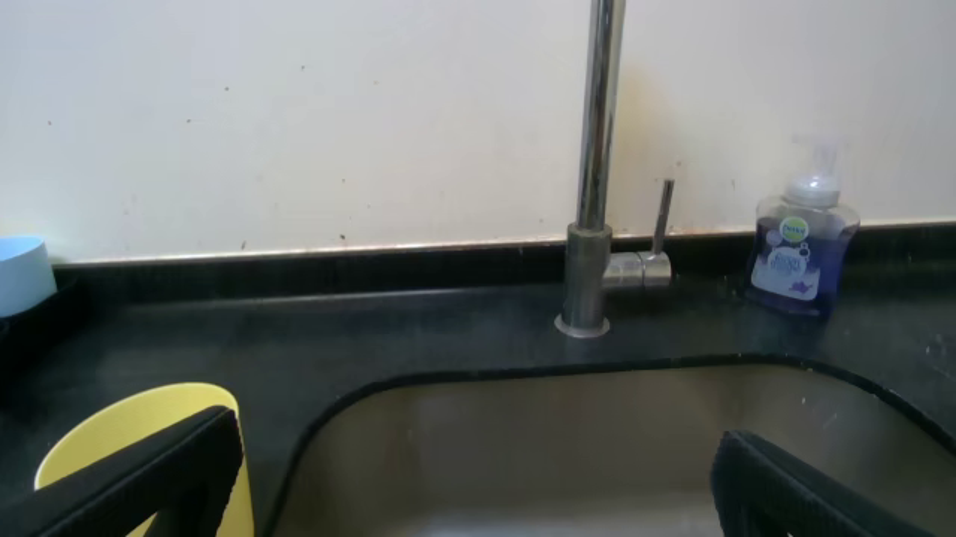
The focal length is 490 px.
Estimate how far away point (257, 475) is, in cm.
30.0
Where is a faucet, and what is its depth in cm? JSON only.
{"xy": [599, 270], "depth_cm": 40.0}
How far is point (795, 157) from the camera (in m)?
0.492
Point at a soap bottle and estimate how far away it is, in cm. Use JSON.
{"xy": [808, 225], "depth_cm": 42.3}
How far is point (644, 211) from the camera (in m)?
0.502
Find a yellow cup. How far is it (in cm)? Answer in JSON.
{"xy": [138, 416], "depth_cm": 24.1}
